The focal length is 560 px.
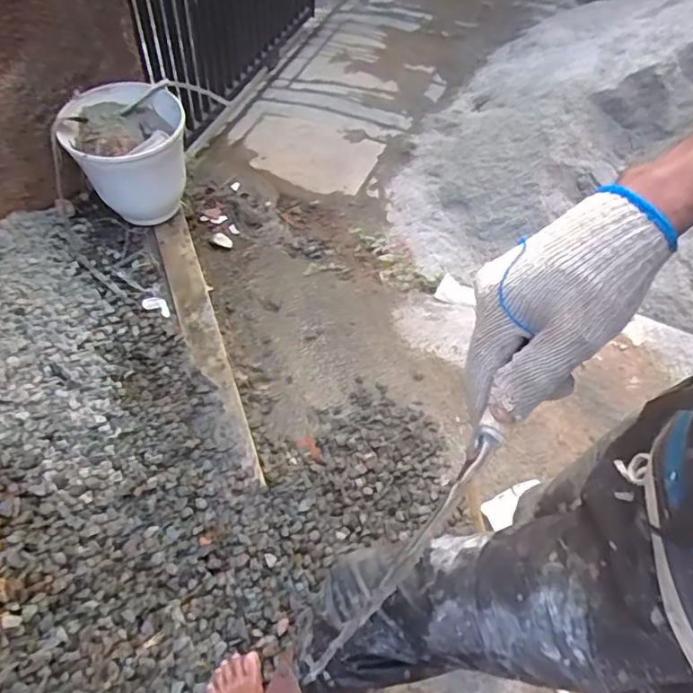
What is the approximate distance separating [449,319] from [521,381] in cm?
153.3

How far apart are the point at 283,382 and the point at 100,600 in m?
0.711

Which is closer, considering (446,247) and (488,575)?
(488,575)

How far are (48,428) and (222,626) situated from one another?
1.690 feet

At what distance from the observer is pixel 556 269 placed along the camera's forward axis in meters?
0.310

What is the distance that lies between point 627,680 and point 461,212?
6.412ft

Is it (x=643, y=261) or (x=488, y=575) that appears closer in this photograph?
(x=643, y=261)

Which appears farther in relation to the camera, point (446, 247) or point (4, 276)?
point (446, 247)

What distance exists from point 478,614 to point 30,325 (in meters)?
1.096

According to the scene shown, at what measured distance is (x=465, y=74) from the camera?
2644mm

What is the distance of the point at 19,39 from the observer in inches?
43.15

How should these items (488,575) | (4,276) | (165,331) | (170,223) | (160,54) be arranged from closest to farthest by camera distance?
1. (488,575)
2. (4,276)
3. (165,331)
4. (170,223)
5. (160,54)

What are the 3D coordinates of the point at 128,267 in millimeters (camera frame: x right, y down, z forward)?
(-561, -205, 1449)

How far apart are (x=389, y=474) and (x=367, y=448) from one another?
9.1 cm

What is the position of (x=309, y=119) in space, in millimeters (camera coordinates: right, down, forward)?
(-158, -963, 2380)

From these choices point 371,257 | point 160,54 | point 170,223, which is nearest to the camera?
point 170,223

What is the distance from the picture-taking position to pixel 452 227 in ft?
7.073

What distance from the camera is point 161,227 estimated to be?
1551 millimetres

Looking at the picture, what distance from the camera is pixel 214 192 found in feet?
6.975

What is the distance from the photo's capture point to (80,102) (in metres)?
1.329

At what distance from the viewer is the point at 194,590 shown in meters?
1.115

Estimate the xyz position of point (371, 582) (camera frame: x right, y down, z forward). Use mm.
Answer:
(29, 272, 651)

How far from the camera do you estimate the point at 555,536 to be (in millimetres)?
506
